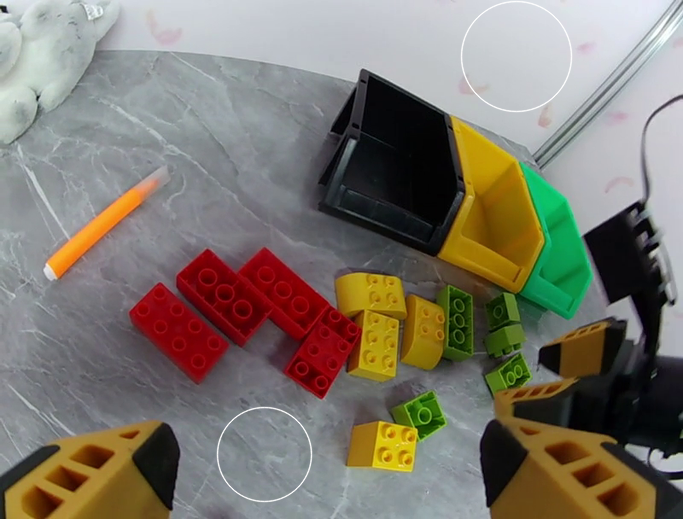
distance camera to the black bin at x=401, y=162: 42.0 cm
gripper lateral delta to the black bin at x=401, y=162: 8.6 cm to the right
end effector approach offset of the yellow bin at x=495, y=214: 34.8 cm
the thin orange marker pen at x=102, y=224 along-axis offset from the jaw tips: 15.7 cm
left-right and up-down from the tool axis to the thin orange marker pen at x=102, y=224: 17.2 cm to the left / 1.0 cm up
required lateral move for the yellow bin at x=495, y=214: right
